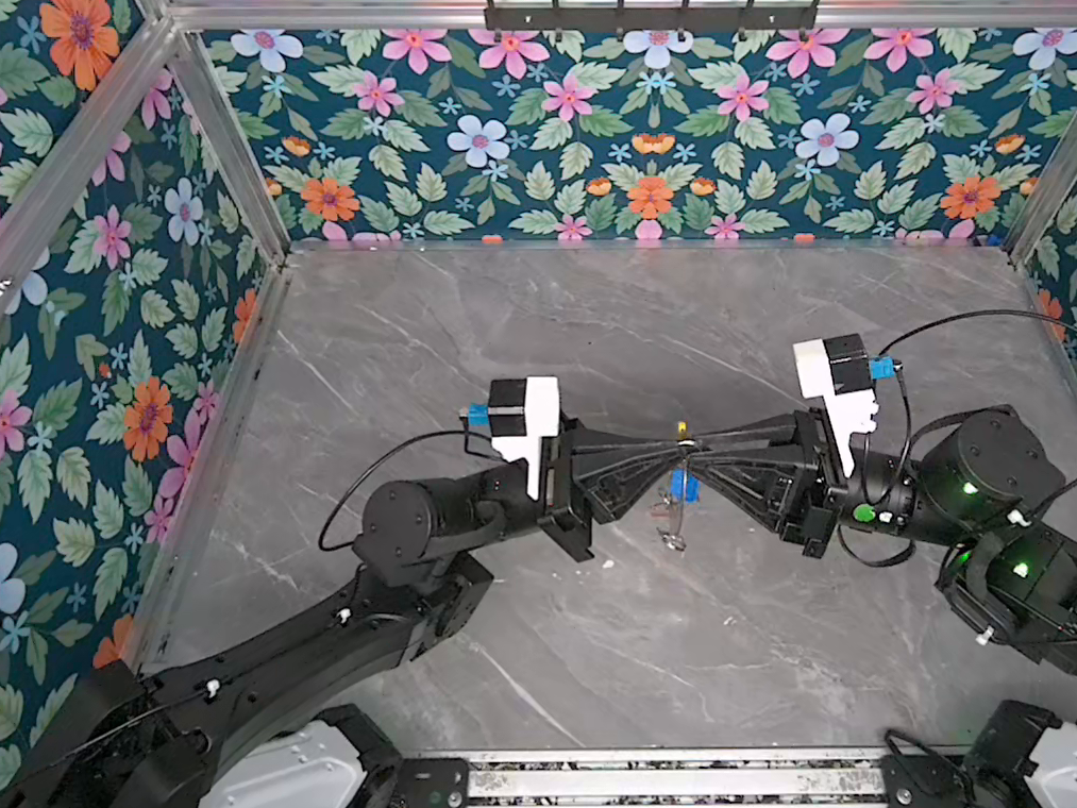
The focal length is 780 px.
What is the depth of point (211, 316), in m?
1.11
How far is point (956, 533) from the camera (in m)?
0.52
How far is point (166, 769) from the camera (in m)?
0.41
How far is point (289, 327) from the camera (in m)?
1.13
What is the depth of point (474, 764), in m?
0.79
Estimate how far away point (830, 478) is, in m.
0.53
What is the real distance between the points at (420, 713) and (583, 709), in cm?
16.9
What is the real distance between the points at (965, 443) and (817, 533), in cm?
11.3
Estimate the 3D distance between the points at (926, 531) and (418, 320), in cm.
79.6
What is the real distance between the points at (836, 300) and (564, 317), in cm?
40.8
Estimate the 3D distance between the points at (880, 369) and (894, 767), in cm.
49.0
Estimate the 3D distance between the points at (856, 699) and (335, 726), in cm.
52.0
